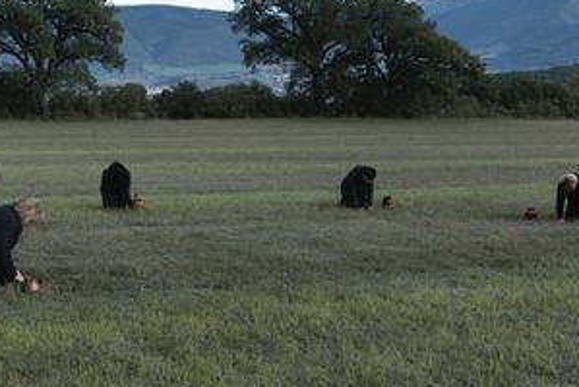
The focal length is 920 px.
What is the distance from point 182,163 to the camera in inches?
1163

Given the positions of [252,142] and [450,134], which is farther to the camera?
[450,134]

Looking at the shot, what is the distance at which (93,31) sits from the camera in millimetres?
66326

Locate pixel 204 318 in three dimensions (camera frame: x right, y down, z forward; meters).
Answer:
(-0.83, 1.23, 9.22)

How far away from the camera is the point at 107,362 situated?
779 centimetres

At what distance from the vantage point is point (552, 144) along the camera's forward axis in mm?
41879

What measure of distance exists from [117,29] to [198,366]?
6188 centimetres

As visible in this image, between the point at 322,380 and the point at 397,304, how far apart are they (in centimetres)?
264

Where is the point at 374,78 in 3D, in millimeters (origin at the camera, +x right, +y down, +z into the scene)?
(6616, -8930, 70428)

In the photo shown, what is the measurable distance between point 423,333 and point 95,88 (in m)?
60.5

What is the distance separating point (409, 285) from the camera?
1082cm

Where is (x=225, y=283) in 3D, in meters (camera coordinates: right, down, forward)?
(-0.74, 1.06, 10.96)

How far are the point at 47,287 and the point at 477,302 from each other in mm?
4807

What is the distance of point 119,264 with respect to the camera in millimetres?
11825

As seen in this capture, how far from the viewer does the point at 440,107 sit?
69.8 meters

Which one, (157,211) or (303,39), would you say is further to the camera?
(303,39)

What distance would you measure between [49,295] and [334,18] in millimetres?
61666

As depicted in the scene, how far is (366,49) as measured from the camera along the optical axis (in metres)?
70.0

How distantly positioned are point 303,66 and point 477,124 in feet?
51.6

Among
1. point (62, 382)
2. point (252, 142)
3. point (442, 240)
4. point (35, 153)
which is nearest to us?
point (62, 382)

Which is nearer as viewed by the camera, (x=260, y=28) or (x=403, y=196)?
(x=403, y=196)

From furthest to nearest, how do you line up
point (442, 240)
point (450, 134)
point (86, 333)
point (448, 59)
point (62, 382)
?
1. point (448, 59)
2. point (450, 134)
3. point (442, 240)
4. point (86, 333)
5. point (62, 382)

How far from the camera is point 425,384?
23.7 feet
